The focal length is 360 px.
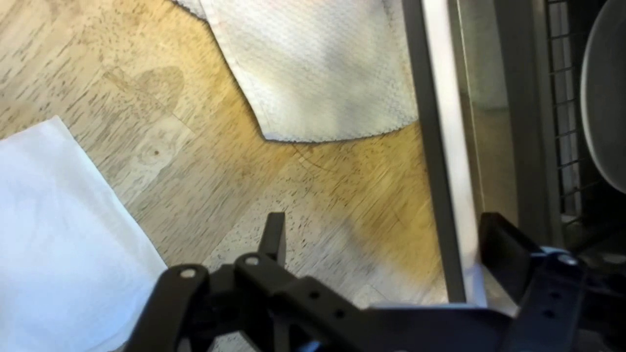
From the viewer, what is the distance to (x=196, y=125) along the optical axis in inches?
9.87

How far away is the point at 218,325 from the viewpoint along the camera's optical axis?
113 mm

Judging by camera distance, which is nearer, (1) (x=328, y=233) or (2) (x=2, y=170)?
(2) (x=2, y=170)

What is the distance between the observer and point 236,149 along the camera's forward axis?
10.39 inches

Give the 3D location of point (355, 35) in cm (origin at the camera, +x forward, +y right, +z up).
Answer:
(27.1, 3.0, 10.8)

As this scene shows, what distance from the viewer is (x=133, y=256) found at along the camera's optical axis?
0.238m

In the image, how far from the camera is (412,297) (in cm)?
34.9

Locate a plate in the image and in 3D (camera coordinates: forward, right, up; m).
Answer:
[609, 107], at (0.257, 0.210, 0.051)

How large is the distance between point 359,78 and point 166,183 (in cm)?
16.1

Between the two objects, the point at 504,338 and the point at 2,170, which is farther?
the point at 2,170

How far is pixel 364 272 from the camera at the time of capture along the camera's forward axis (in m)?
0.321

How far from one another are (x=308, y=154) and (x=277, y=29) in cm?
9.5

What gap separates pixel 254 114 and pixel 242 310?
177 millimetres

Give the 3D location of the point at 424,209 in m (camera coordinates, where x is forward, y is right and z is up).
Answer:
(0.342, 0.104, -0.029)

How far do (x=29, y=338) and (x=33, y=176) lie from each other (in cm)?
9.6

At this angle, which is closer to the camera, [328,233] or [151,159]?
[151,159]

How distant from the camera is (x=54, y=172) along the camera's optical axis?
8.45 inches

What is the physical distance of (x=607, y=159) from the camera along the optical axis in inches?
10.27
